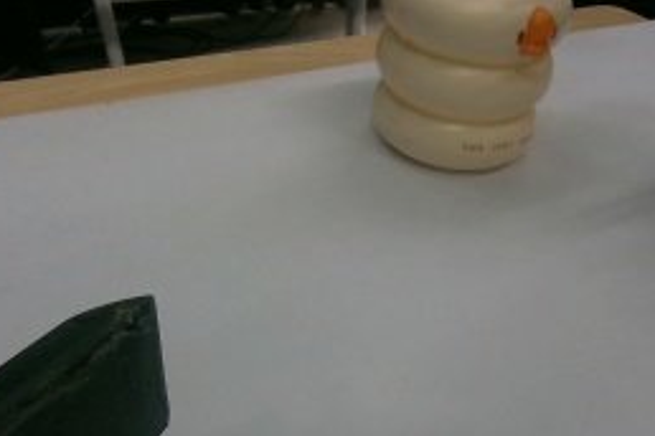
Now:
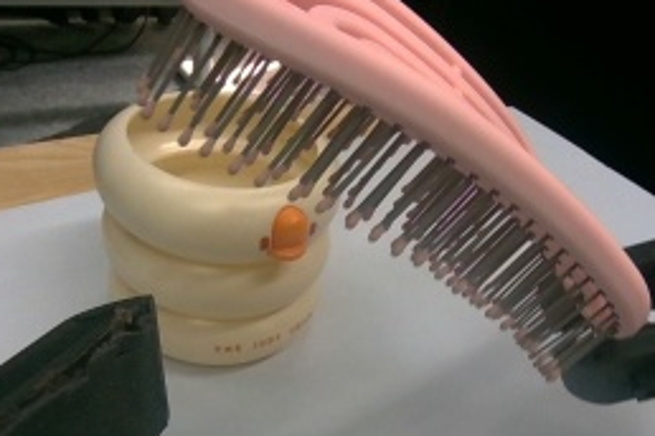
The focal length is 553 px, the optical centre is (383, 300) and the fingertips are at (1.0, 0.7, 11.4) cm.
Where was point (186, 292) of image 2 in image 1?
[449, 91]
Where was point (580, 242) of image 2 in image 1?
out of view
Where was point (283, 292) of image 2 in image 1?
[521, 98]
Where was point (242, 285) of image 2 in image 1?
[494, 82]
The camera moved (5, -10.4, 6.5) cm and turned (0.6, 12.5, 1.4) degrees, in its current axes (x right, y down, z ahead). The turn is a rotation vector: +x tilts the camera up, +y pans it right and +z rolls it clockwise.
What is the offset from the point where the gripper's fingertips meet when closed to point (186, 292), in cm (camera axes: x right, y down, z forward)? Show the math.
In image 1: (449, 91)
Lens distortion: small
Corrected for the turn = (449, 91) rotated by (-0.6, -12.5, -1.4) degrees = (323, 98)
Shift in y = 98 − 292 = -194 px
Pixels from centre = 98 − 300 = -202 px
Depth = (focal length × move down − pixels from centre × move ahead) / shift = (553 × (-10.4) − (-202) × 6.5) / (-194) = (-5751.2 − (-1313)) / (-194) = -4438.2 / (-194) = 22.9 cm
Right of the camera = (x − centre x) × depth / focal length = (186 − 383) × 22.9 / 553 = -8.2 cm
Down from the camera = (y − centre y) × depth / focal length = (292 − 300) × 22.9 / 553 = -0.3 cm
Offset = (right, down, depth) − fingertips = (-8.2, -0.3, 22.9) − (1.0, 0.7, 11.4) = (-9.2, -1.0, 11.5) cm
Is that point where the fingertips would close? no
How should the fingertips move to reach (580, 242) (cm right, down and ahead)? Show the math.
In image 1: out of view, so can't triangulate
Estimated depth ≈ 9.5 cm
Right of the camera = (x − centre x) × depth / focal length = (580 − 383) × 9.5 / 553 = 3.4 cm
Down from the camera = (y − centre y) × depth / focal length = (242 − 300) × 9.5 / 553 = -1.0 cm
Offset = (right, down, depth) − fingertips = (3.4, -1.0, 9.5) − (1.0, 0.7, 11.4) = (2.4, -1.7, -1.9) cm
Is that point where the fingertips would close? no
